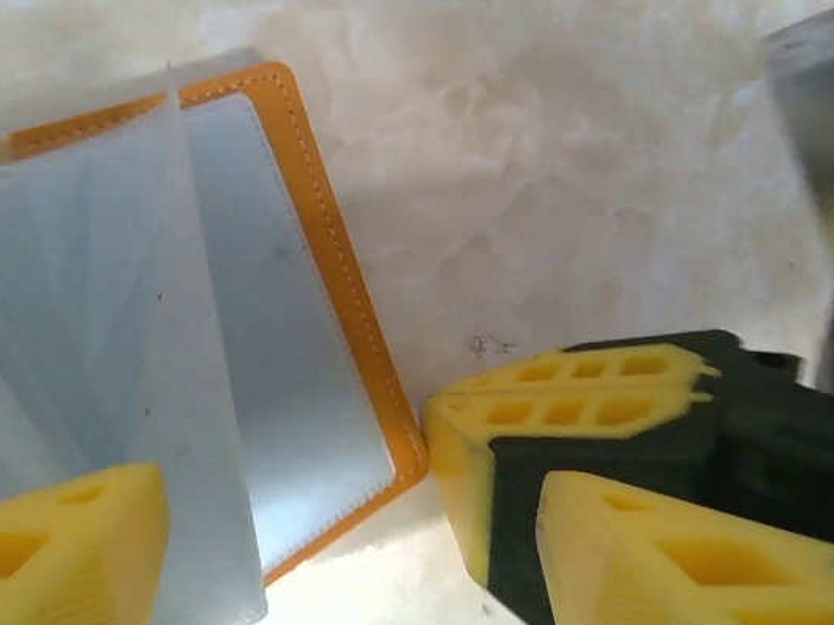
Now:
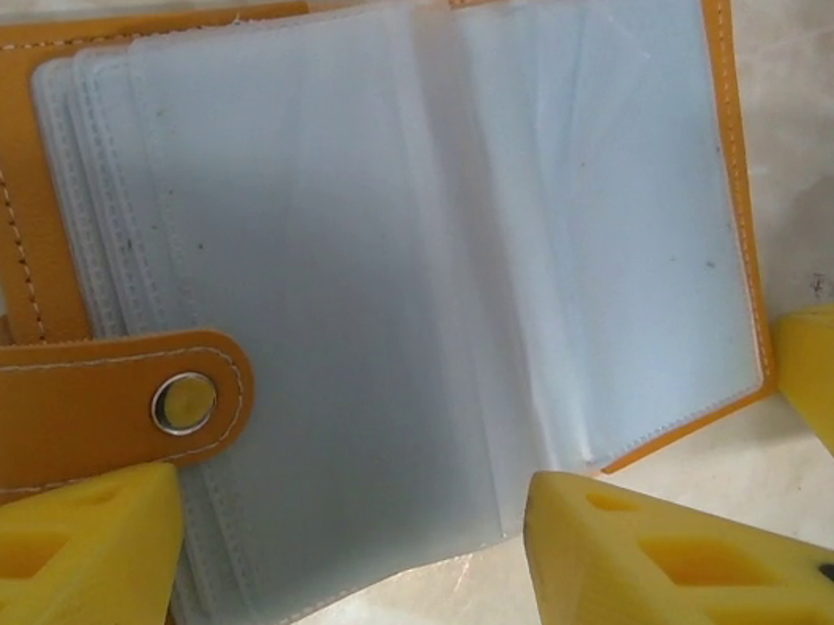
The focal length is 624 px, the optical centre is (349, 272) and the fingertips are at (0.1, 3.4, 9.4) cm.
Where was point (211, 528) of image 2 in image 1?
out of view
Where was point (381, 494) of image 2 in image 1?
out of view
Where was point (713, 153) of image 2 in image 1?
[302, 260]
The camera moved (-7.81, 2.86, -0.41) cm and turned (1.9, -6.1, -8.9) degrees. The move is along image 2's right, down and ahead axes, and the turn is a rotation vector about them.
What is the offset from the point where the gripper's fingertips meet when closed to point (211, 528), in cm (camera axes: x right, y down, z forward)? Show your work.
Match in image 1: out of view, so can't triangulate
Estimated depth: about 9.6 cm
Right of the camera = (x - centre x) * depth / focal length = (211 - 349) * 9.6 / 624 = -2.1 cm
Down from the camera = (y - centre y) * depth / focal length = (528 - 272) * 9.6 / 624 = 3.9 cm
Offset = (right, down, depth) - fingertips = (-2.1, 3.9, 9.6) - (0.1, 3.4, 9.4) = (-2.2, 0.5, 0.2) cm
Between the fingers? maybe
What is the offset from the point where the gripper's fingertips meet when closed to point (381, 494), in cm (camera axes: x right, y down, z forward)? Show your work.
Match in image 1: out of view, so can't triangulate
Estimated depth: about 10.2 cm
Right of the camera = (x - centre x) * depth / focal length = (381 - 349) * 10.2 / 624 = 0.5 cm
Down from the camera = (y - centre y) * depth / focal length = (494 - 272) * 10.2 / 624 = 3.6 cm
Offset = (right, down, depth) - fingertips = (0.5, 3.6, 10.2) - (0.1, 3.4, 9.4) = (0.4, 0.2, 0.8) cm
Between the fingers? maybe
